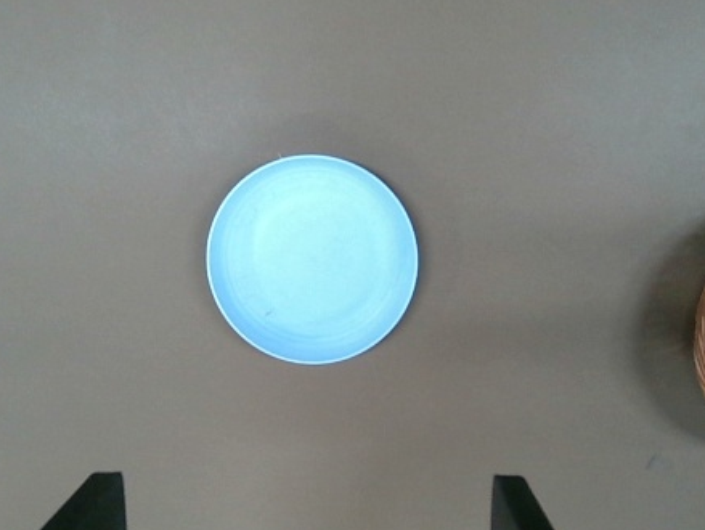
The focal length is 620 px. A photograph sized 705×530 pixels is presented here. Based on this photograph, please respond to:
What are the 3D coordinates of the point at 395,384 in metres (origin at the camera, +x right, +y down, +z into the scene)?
(0.044, 0.122, 0.631)

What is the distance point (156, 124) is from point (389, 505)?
453 millimetres

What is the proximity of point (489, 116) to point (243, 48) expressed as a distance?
23.8 cm

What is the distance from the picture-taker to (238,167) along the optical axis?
1.964 ft

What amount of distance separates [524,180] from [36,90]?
473 mm

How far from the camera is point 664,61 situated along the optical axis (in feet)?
1.891

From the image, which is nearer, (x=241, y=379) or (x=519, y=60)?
(x=519, y=60)

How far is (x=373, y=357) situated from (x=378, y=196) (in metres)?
0.162

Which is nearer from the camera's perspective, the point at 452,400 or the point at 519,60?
the point at 519,60

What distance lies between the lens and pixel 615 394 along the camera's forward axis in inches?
24.77

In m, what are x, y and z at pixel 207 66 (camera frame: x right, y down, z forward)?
(-0.135, -0.185, 0.584)

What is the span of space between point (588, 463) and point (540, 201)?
27.8 centimetres

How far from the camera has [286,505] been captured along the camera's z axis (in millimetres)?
655

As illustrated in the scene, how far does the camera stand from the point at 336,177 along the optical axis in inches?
23.12

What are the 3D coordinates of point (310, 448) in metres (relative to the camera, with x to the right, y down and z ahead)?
(-0.044, 0.192, 0.644)

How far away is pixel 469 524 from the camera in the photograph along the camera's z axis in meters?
0.655

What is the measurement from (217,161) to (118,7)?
0.166 m

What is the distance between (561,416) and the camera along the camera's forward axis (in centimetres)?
63.4

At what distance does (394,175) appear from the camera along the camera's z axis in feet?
1.961

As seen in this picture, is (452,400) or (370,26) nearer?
(370,26)

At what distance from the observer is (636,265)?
1.994ft
